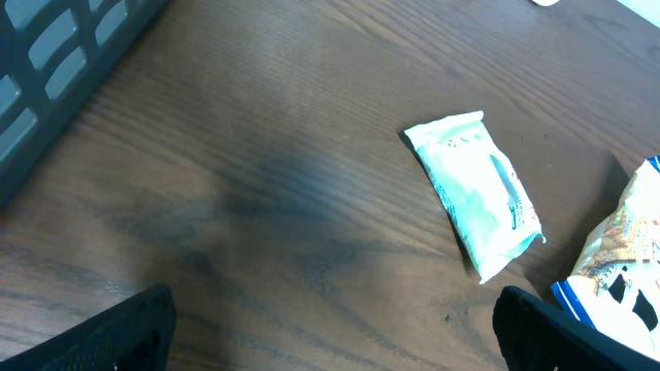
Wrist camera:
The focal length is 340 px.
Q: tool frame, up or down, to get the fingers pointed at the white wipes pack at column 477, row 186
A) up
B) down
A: B) down
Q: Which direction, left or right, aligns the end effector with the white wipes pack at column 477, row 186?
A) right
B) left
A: A) right
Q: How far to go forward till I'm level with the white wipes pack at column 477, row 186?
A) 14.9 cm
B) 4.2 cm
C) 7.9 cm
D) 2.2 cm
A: A) 14.9 cm
